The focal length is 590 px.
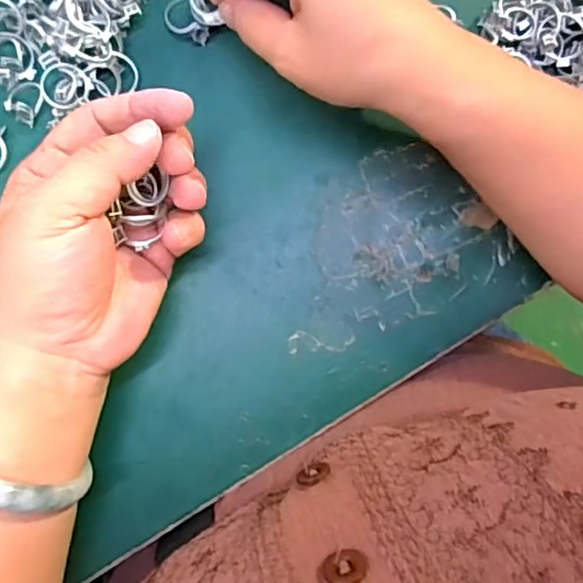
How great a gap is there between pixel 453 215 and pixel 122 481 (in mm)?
205

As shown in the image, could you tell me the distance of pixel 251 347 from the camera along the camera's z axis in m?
0.29

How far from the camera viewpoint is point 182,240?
0.788ft

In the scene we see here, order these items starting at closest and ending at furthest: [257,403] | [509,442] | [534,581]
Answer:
[534,581], [509,442], [257,403]

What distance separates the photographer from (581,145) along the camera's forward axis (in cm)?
23.4

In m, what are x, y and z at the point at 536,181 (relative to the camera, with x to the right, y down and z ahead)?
(0.103, -0.046, 0.242)

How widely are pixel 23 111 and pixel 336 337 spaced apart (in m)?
0.19

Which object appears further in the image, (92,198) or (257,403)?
(257,403)

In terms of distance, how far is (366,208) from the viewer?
295mm

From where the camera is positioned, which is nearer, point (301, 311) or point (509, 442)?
point (509, 442)

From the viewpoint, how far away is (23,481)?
22.1 centimetres

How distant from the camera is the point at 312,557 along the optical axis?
180 millimetres

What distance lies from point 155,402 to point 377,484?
0.13 meters

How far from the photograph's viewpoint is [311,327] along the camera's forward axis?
0.948 feet

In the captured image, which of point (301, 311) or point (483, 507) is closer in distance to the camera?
point (483, 507)

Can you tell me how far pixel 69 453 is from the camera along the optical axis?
234 mm

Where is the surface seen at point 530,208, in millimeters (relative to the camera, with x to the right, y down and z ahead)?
(105, -37, 255)

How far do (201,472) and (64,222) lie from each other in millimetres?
137

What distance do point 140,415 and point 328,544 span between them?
0.13 m

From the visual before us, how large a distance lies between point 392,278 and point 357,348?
0.128ft

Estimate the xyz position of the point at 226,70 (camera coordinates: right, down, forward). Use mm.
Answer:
(-33, -113, 297)

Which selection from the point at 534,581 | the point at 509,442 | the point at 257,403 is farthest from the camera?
the point at 257,403

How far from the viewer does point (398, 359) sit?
28.9 cm
